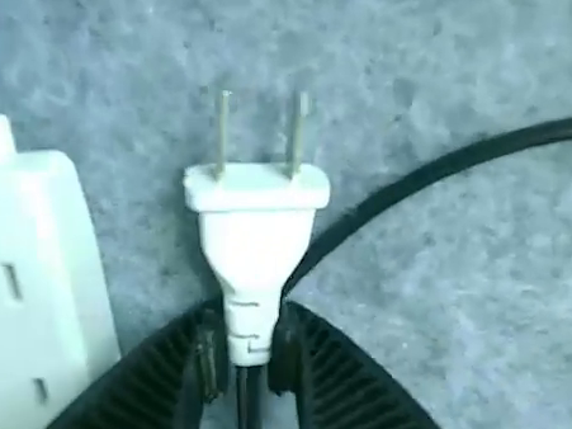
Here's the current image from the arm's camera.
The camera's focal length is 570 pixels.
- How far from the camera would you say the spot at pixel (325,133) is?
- Measured from the camera, the spot at pixel (325,133) is 10.5 centimetres away.
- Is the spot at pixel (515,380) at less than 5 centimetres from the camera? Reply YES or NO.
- NO
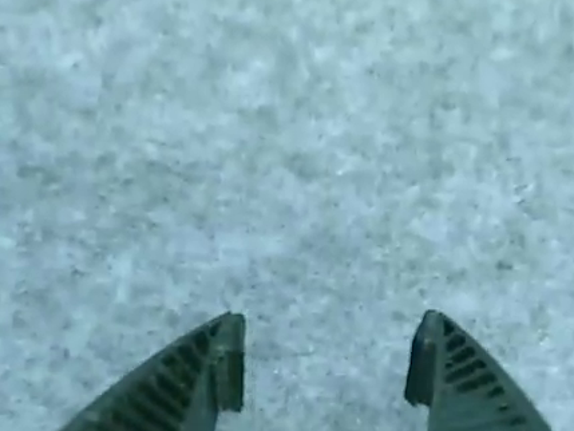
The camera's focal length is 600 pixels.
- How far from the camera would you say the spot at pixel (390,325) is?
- Measured from the camera, the spot at pixel (390,325) is 13.1 centimetres away.
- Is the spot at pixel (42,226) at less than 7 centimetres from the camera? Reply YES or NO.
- NO
